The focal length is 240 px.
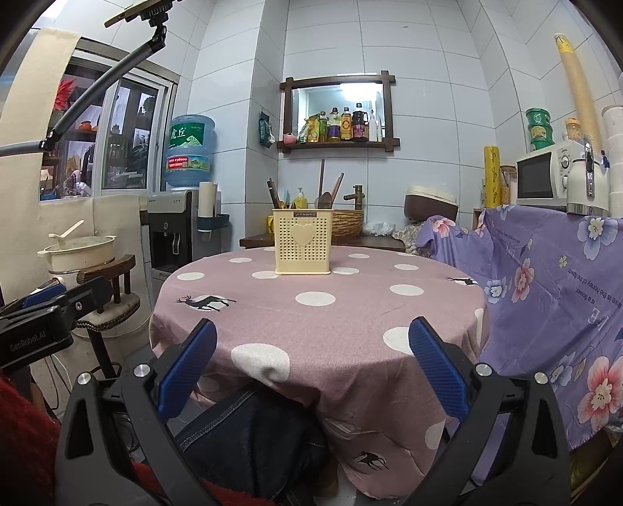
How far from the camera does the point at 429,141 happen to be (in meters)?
1.243

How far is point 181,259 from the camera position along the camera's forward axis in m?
1.057

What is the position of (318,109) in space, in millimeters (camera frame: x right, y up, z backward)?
(44, 955, -1389)

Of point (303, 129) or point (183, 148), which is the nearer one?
point (183, 148)

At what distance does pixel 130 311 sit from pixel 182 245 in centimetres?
50.8

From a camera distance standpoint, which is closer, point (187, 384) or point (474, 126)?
point (187, 384)

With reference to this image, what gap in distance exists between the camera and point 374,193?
4.617 ft

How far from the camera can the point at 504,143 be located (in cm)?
98.7

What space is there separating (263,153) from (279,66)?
2.454 ft

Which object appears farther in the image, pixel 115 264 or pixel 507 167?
pixel 507 167

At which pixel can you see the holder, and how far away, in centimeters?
(303, 241), 55.9 centimeters

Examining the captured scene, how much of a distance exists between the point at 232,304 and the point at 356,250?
617mm

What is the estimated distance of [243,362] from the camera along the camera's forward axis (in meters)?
0.243

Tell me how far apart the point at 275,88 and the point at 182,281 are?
145.2 cm

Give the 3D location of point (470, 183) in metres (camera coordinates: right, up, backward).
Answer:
(0.990, 0.435, -1.214)

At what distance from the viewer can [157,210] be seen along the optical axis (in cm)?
103.0

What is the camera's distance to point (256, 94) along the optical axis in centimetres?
114.4

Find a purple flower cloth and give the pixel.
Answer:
[546, 272]

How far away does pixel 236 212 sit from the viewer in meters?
1.235

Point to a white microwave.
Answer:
[544, 179]
